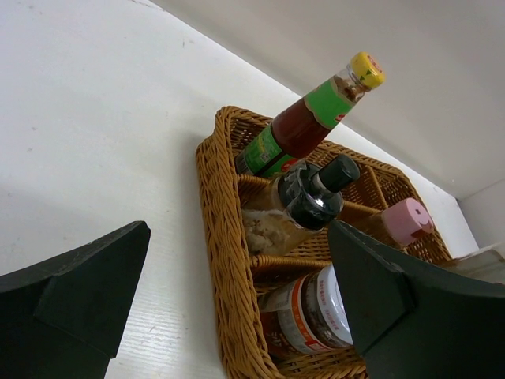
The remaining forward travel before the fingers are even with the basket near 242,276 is 0.021 metres.
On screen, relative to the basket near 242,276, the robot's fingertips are higher.
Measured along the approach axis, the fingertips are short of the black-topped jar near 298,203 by 0.071 metres.
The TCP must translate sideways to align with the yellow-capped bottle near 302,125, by 0.058 metres right.
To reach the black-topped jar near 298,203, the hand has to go right.
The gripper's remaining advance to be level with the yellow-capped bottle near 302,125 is 0.153 metres.
